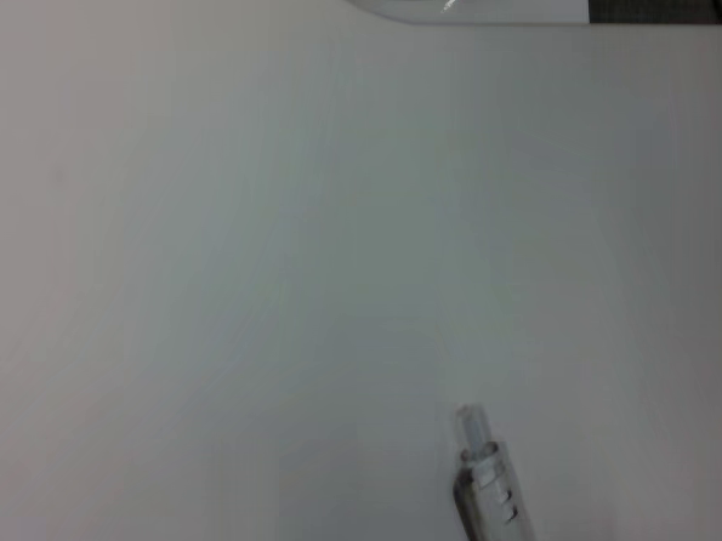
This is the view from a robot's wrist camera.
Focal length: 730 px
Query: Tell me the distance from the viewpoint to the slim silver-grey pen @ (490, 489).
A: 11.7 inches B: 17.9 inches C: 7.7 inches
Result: C
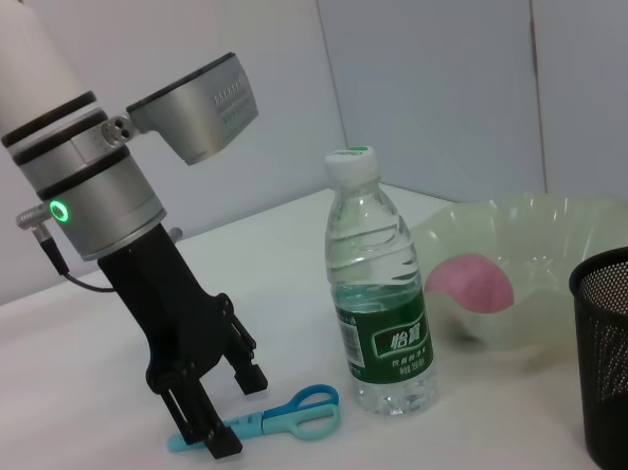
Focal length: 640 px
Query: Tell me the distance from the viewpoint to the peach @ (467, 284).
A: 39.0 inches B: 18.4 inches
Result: B
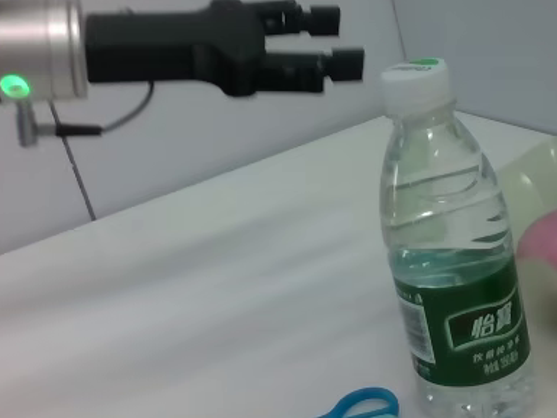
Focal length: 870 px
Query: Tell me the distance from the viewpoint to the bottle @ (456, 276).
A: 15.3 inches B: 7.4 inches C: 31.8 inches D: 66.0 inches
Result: A
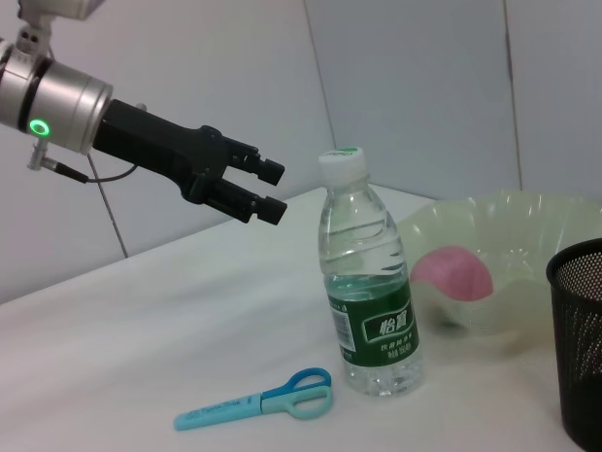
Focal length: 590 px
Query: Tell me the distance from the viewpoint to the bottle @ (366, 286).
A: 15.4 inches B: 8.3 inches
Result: A
